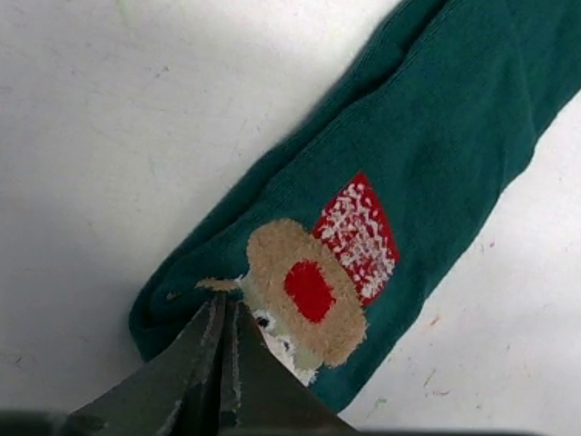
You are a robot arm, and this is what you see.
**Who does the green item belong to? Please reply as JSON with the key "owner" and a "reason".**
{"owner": null, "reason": "The photo doesn't show who the green item belongs to."}

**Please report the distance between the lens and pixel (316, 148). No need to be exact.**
6 inches.

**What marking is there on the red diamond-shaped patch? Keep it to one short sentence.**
It is covered in irregular white speckles.

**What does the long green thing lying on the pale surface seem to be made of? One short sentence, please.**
It seems to be made of soft knitted fabric.

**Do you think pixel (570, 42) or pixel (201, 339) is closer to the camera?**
Pixel (201, 339).

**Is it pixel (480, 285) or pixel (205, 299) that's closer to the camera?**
Pixel (205, 299).

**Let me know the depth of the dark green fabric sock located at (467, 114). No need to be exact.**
8 inches.

